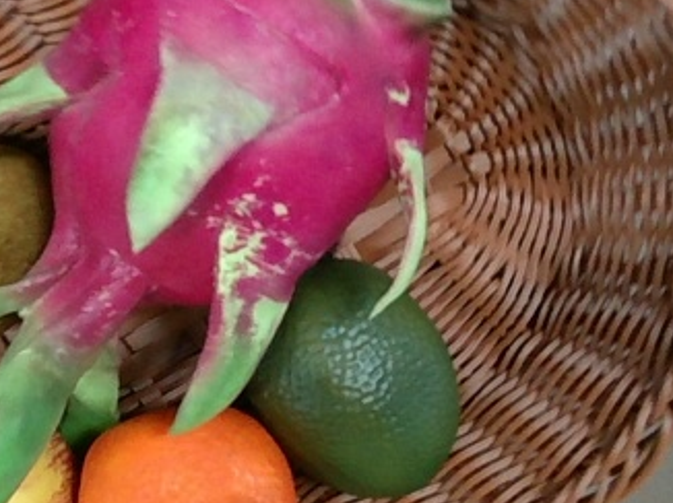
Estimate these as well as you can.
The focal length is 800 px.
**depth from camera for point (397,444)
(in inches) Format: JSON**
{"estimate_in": 9.5}

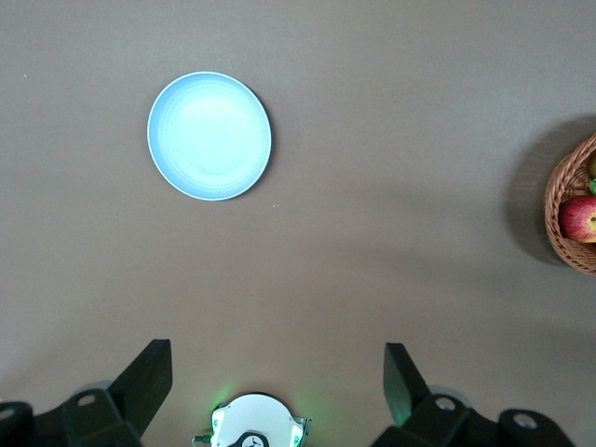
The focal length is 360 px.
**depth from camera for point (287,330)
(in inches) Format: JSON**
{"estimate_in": 26.9}

